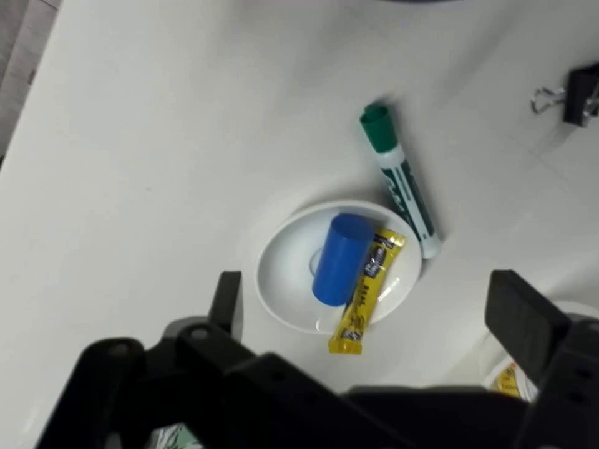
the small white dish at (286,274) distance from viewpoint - 34.8 cm
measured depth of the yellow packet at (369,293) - 34.6 cm
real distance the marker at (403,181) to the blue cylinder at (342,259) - 6.3 cm
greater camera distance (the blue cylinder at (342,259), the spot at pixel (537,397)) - the blue cylinder at (342,259)
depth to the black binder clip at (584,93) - 27.5 cm
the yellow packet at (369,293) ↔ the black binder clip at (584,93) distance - 18.6 cm
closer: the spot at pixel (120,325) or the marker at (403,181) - the marker at (403,181)
